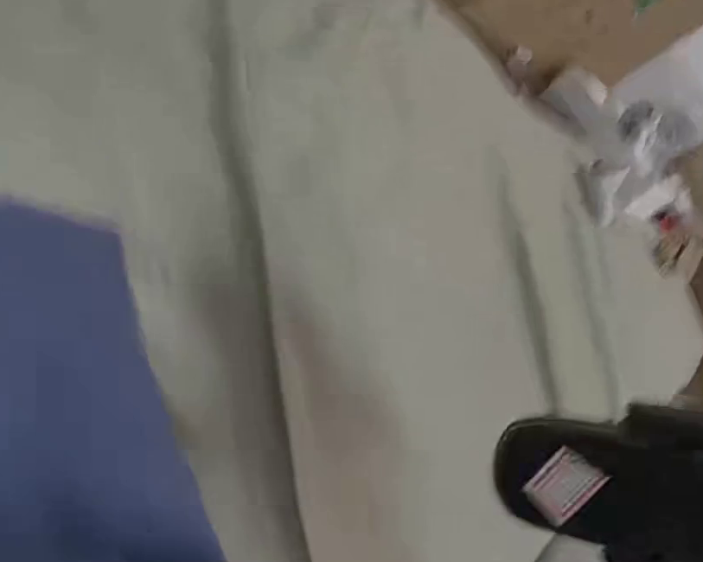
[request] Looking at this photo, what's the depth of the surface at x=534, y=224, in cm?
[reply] 46.1 centimetres
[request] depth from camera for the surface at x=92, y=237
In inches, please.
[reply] 7.0 inches
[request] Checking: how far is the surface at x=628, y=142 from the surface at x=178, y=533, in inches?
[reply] 35.8 inches
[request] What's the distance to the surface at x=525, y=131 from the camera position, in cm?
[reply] 59.9 centimetres
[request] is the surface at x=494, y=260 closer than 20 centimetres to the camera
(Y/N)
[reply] N
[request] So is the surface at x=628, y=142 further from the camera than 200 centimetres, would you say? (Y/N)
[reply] N
